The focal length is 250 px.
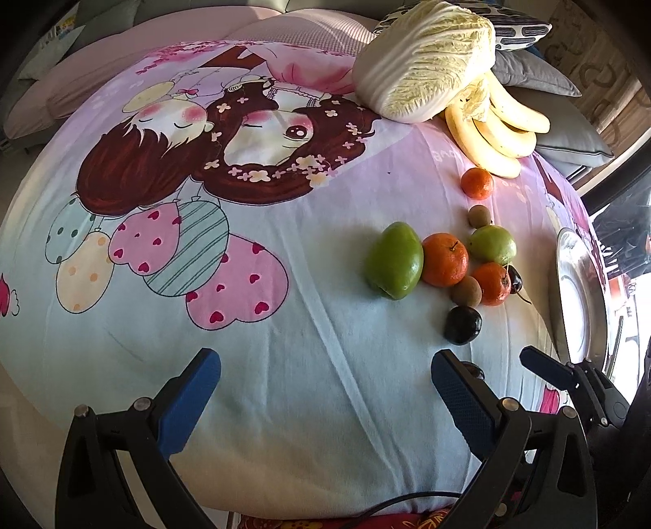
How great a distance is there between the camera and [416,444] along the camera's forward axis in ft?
0.449

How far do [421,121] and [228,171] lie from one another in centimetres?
22.1

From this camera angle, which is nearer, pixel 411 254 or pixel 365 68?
pixel 411 254

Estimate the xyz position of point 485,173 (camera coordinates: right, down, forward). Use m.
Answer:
(0.164, -0.108, 0.199)

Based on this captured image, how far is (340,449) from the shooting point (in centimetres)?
12.9

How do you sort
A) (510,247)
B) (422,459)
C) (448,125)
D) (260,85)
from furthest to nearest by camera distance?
1. (448,125)
2. (260,85)
3. (510,247)
4. (422,459)

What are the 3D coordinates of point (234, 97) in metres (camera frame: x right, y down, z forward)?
(-0.094, -0.192, 0.197)

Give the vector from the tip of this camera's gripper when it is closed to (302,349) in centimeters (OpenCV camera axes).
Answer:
(-1.3, 0.7, 1.6)

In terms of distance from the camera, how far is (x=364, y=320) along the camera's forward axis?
159 millimetres

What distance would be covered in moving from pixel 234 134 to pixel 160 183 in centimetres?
8.0

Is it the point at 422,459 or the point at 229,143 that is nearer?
the point at 422,459

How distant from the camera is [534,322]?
0.193 metres

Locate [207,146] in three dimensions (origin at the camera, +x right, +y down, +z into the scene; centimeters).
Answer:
(-10.3, -11.8, 18.1)

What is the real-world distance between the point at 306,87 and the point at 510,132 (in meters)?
0.260

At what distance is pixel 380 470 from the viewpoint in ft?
0.418

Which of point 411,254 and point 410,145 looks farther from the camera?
point 410,145

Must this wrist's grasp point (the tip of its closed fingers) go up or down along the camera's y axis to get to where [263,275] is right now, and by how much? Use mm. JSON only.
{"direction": "up", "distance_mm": 38}

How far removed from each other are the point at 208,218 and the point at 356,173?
0.125m

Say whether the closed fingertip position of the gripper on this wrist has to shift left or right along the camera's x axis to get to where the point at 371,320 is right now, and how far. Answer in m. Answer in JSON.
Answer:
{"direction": "right", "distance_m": 0.031}

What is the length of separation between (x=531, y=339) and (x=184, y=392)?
0.933 feet

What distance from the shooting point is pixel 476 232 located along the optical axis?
18.9 centimetres

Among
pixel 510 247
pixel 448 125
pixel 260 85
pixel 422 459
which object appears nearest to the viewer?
pixel 422 459

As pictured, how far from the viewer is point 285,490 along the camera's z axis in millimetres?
114

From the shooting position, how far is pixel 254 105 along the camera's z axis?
20.1cm

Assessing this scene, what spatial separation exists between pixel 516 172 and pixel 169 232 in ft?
1.401

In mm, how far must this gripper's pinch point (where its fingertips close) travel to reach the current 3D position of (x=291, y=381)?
33

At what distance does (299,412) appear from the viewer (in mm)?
133
